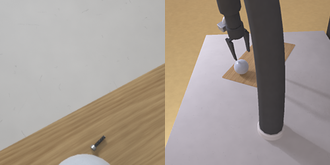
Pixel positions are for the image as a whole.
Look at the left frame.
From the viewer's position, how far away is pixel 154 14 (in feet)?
0.855

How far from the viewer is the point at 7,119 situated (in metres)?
0.197

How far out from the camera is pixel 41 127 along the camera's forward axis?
0.655ft

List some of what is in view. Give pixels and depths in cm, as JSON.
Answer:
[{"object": "bolt", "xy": [97, 143], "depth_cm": 19.7}]

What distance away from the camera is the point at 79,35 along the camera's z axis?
235mm

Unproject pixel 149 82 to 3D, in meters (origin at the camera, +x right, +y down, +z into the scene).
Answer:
(0.083, 0.000, 0.232)

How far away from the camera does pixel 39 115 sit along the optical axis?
0.665ft

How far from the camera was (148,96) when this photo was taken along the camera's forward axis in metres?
0.227

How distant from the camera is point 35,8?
23.5cm

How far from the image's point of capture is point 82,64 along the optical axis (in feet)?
0.742
